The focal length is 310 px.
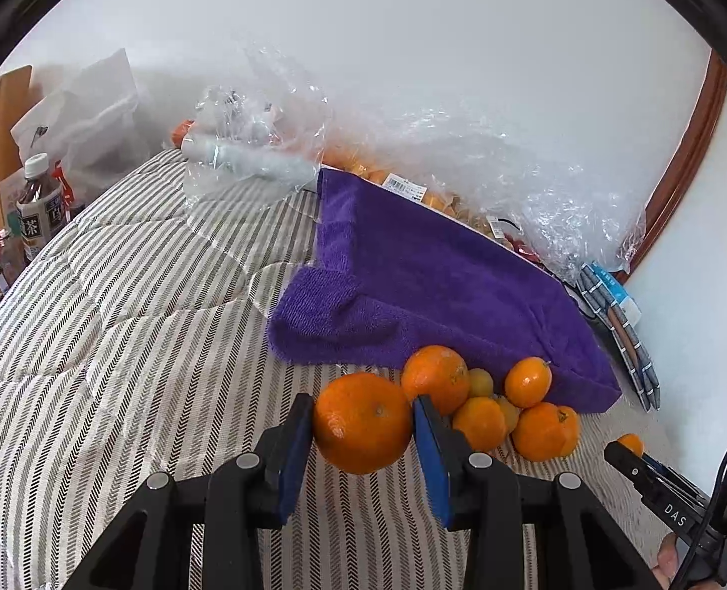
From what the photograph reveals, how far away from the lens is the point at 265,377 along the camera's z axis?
0.491ft

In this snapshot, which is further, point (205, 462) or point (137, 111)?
point (137, 111)

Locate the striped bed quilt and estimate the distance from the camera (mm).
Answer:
(117, 357), 118 mm

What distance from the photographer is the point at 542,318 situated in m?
0.325

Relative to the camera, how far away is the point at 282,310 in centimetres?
15.5

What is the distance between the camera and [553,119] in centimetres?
41.0

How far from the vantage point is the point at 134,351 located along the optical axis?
0.411 feet

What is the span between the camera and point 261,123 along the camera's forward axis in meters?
0.270

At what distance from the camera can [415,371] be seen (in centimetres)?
16.4

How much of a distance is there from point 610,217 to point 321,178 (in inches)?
17.19

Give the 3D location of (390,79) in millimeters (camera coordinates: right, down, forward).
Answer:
(41, -332, 387)

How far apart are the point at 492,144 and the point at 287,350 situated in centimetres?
47.1

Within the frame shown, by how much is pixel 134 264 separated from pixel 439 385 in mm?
207

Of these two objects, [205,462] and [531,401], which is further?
[531,401]

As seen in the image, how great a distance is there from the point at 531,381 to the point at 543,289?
0.256 metres

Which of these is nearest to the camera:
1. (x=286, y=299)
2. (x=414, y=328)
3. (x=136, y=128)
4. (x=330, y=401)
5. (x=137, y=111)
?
(x=330, y=401)

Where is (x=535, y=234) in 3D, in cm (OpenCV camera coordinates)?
(26.9, -10.1, 42.6)

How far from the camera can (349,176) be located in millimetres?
310
